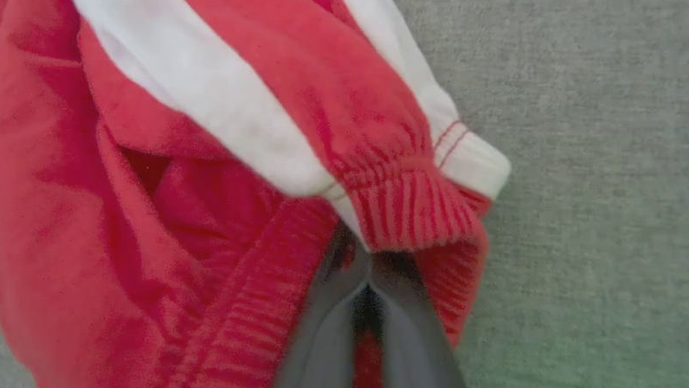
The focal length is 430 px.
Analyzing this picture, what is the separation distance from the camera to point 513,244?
0.100m

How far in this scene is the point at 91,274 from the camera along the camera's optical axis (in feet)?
0.307

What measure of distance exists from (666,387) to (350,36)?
100 millimetres

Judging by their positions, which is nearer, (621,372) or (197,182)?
(621,372)

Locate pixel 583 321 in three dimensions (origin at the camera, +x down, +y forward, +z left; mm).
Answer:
(28, 92, -52)

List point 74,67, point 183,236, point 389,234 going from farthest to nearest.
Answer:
point 74,67, point 183,236, point 389,234

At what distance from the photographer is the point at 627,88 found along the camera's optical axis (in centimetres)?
10.2

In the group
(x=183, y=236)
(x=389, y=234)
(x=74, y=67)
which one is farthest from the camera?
(x=74, y=67)

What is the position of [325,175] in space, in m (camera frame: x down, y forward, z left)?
(-0.004, 0.082, 0.004)

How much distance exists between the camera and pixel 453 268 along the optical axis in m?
0.088

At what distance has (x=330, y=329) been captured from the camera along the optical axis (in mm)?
69

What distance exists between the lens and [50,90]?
0.118 metres

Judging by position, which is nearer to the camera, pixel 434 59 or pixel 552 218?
pixel 552 218

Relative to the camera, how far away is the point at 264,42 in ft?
0.314

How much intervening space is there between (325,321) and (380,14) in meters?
0.079

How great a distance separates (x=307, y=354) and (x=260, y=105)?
0.163 ft

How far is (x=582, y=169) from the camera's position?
100mm

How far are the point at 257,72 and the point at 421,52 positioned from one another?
0.046 m

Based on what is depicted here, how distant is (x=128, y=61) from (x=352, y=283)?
0.085m

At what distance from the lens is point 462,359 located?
97 mm

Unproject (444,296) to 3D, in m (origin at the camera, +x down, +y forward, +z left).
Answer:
(0.021, 0.089, -0.020)

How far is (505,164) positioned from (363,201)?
0.039 metres

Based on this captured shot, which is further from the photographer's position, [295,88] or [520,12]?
[520,12]
